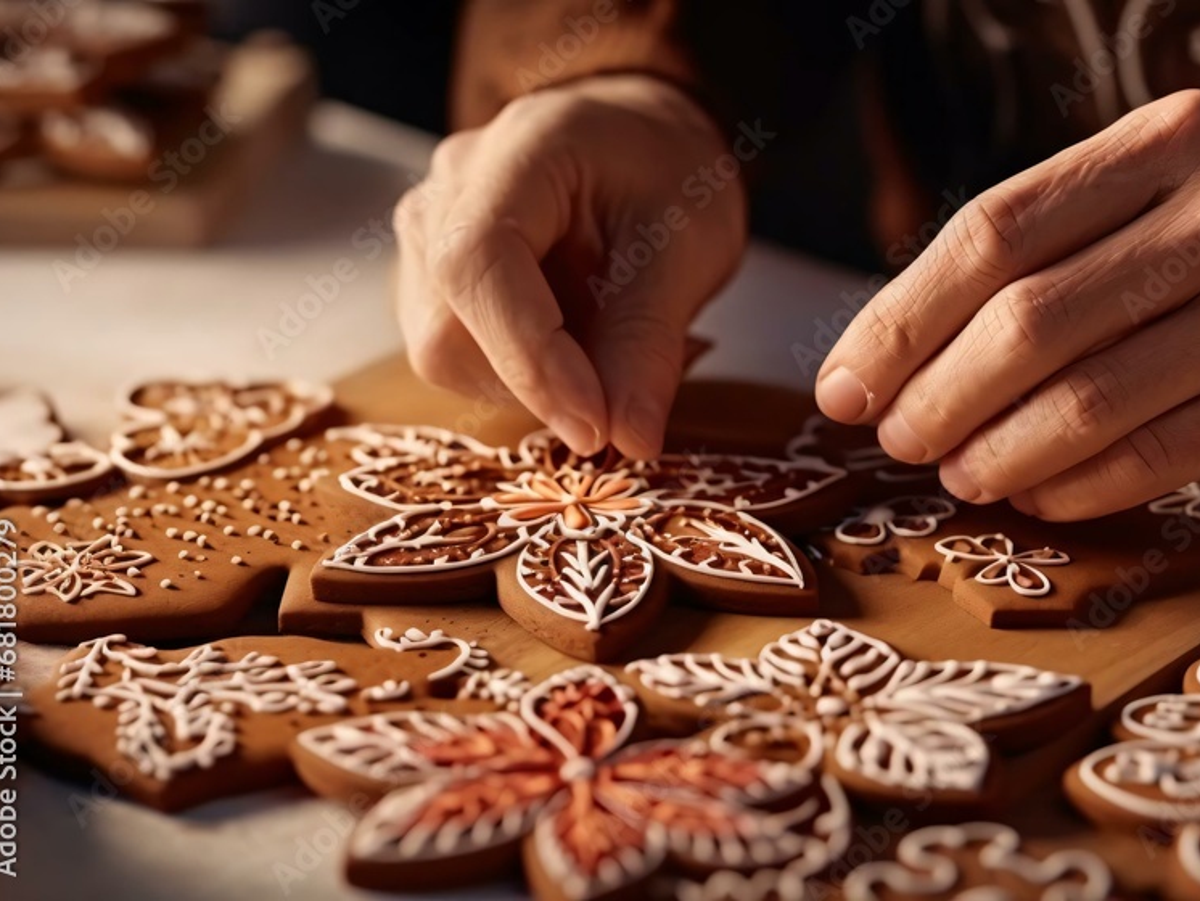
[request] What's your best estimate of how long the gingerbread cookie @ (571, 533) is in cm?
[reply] Approximately 13.6 cm
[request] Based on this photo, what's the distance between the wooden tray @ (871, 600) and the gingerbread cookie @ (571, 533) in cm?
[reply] Approximately 8.5 cm
